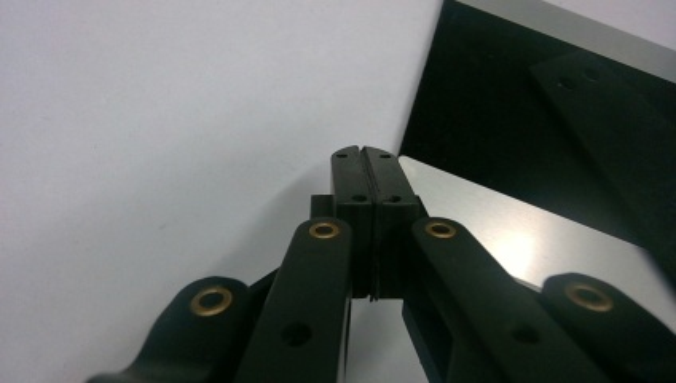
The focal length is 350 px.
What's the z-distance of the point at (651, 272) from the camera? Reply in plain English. In camera coordinates, the point at (651, 272) has a depth of 13.1 centimeters.
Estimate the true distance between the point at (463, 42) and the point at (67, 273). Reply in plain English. From the point at (463, 42) to the point at (67, 273) it is 18.4 centimeters.
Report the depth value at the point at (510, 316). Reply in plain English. The z-distance from the camera to the point at (510, 316) is 5.2 centimeters.
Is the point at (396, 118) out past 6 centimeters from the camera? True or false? True.
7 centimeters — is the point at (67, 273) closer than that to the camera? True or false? False.
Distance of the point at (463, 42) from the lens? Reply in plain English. The estimated depth of the point at (463, 42) from the camera is 17.0 centimeters.
